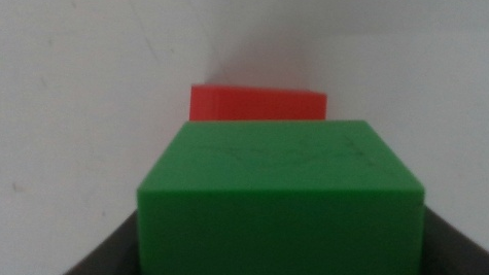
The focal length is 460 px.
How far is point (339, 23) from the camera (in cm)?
21.3
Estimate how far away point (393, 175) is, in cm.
9.7
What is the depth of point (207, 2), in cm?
21.2
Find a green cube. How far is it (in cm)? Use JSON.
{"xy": [279, 202], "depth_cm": 8.9}
